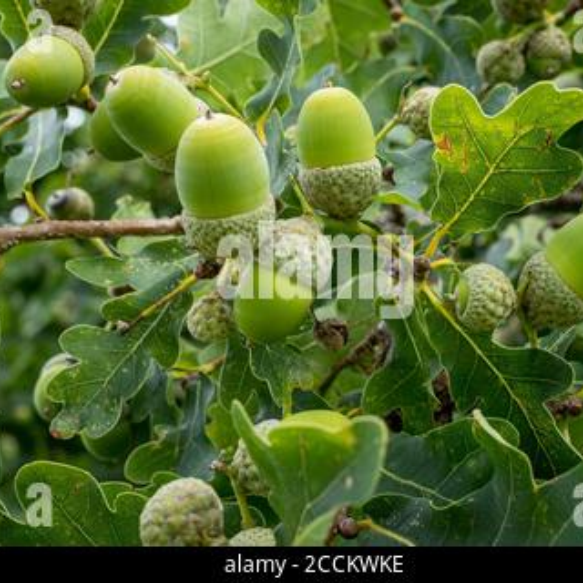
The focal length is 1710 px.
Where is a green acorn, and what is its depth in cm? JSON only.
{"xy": [223, 183], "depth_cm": 33.1}
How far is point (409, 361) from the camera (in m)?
0.367
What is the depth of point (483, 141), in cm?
35.5
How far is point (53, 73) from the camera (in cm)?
38.1
